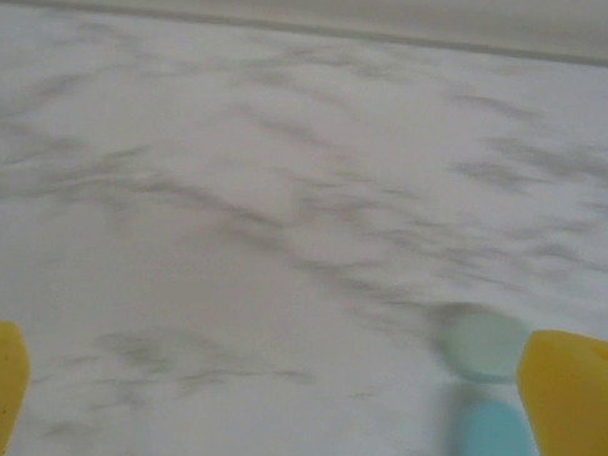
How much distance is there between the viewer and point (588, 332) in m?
0.361

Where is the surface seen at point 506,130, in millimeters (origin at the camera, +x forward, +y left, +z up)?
(466, -190, 92)

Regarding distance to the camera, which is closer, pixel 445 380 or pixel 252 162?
pixel 445 380

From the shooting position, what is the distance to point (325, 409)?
29.7 cm

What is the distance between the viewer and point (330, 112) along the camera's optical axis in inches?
17.24

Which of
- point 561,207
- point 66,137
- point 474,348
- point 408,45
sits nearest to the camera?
point 474,348

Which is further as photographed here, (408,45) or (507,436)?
(408,45)

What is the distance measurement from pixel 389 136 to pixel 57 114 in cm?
28.4

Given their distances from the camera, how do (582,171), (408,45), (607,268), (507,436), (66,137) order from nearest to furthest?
(507,436) < (66,137) < (607,268) < (582,171) < (408,45)

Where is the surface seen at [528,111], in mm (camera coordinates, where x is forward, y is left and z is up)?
(487, -221, 115)

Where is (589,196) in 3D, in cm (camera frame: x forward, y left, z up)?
(43.7, -24.8, 2.8)

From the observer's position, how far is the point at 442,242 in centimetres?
38.1

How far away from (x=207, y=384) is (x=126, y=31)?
0.346 meters

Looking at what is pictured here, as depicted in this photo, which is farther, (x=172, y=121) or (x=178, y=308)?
(x=172, y=121)

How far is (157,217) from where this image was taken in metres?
0.347

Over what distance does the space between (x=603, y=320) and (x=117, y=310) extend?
34.1 centimetres

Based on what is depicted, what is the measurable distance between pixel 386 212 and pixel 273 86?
6.34 inches

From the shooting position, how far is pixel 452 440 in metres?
0.302

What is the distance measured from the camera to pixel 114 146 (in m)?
0.374

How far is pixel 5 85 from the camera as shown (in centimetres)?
38.9

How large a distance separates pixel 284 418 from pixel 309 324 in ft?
0.200

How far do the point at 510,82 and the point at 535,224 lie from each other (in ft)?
0.589

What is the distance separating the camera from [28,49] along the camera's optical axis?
417mm
